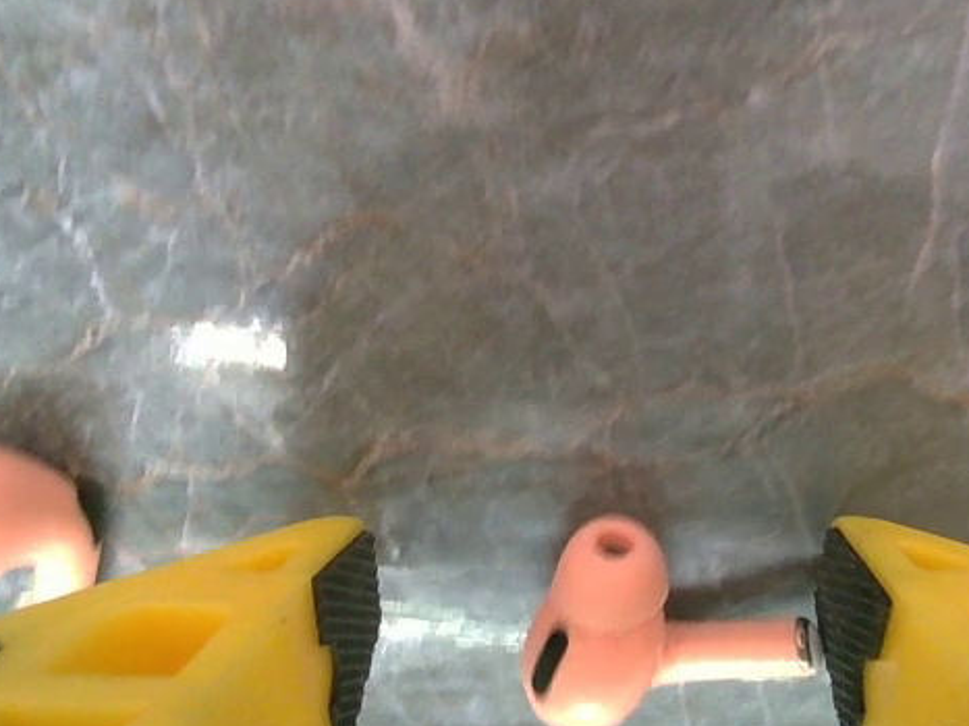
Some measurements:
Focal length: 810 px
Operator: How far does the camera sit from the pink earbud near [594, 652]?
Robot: Roughly 8.6 cm.
